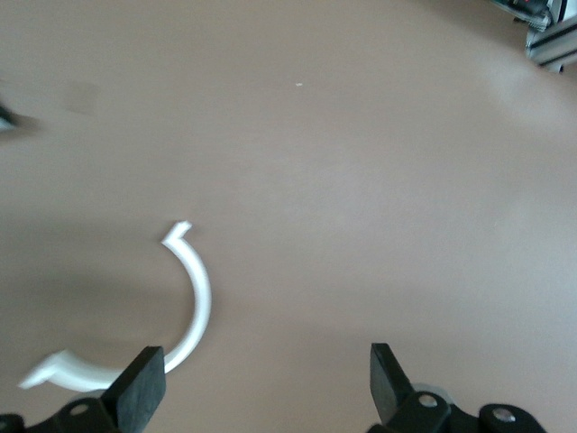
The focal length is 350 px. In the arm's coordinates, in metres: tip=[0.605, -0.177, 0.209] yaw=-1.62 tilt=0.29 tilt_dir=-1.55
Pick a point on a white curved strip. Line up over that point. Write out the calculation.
White curved strip: at (63, 367)
Spot straight below the gripper: (222, 266)
Error right in the image ≈ -0.152 m
Error up in the image ≈ -0.082 m
Image right, in the arm's axes = (cos(yaw), sin(yaw)) = (cos(-1.62), sin(-1.62)) = (-0.049, -0.999)
Image up, in the arm's axes = (-sin(yaw), cos(yaw)) = (0.999, -0.049)
Move = error right × image right + error up × image up = -0.152 × (-0.049, -0.999) + (-0.082) × (0.999, -0.049) = (-0.074, 0.156) m
New position = tip + move = (0.605, -0.177) + (-0.074, 0.156) = (0.531, -0.021) m
Length of the move = √((-0.074)² + 0.156²) = 0.173 m
Already lined up (within 0.02 m)? 0.173 ≥ 0.02, so no
